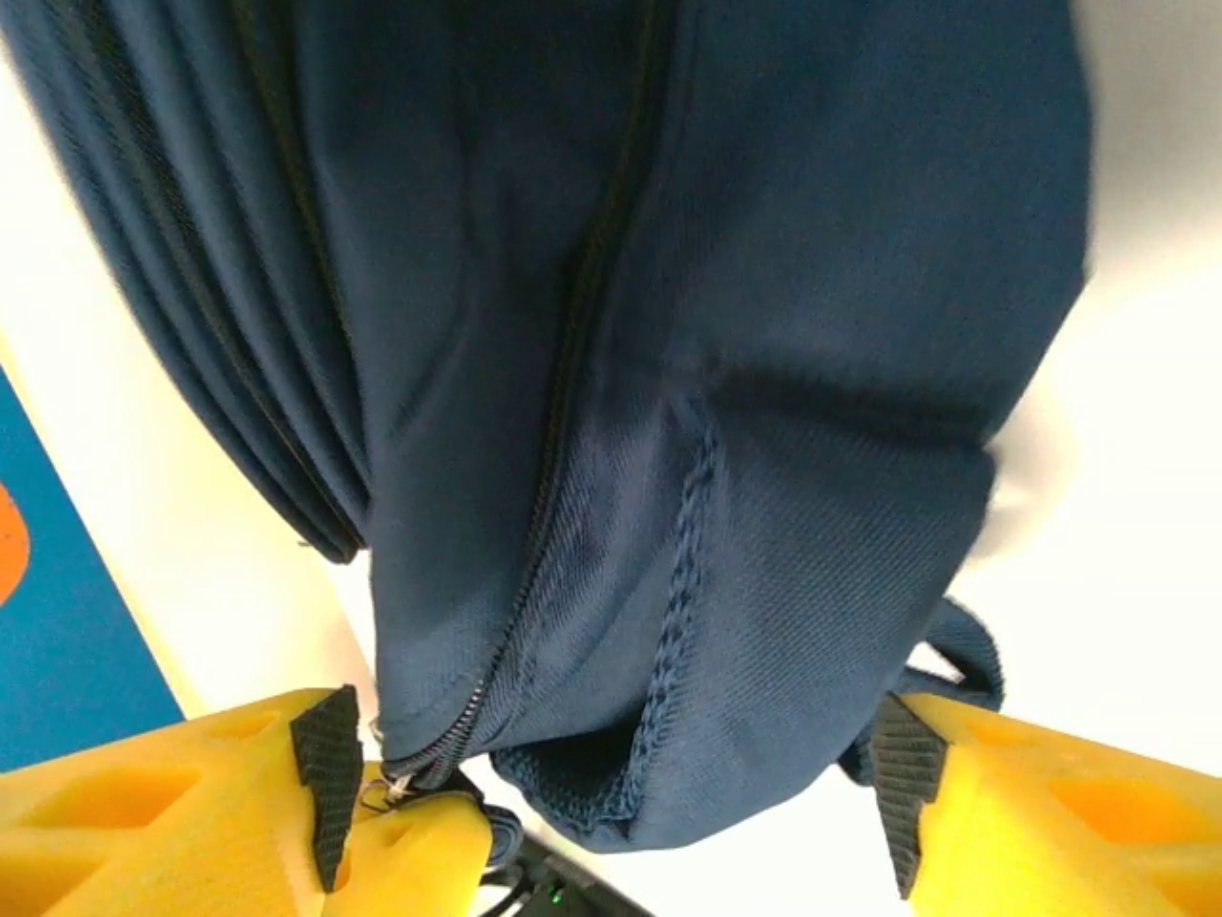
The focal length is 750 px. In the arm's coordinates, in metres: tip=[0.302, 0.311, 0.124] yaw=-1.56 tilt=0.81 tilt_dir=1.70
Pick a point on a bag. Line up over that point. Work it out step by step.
Bag: pixel (766, 383)
Spot straight below the gripper: (720, 645)
Gap right in the image ~ -0.010 m, ignoring height (the point only appears right of the landing spot because of the viewpoint)
Gap up in the image ~ 0.031 m
Image right, in the arm's axes = (cos(yaw), sin(yaw)) = (cos(-1.56), sin(-1.56)) = (0.011, -1.000)
Image up, in the arm's axes = (-sin(yaw), cos(yaw)) = (1.000, 0.011)
Move = gap right * image right + gap up * image up = -0.010 * (0.011, -1.000) + 0.031 * (1.000, 0.011) = (0.031, 0.010) m
New position = tip + move = (0.302, 0.311) + (0.031, 0.010) = (0.333, 0.321) m
Length of the move = sqrt(0.031**2 + 0.010**2) = 0.033 m
Lined up to begin with (within 0.02 m)? 0.033 >= 0.02, so no
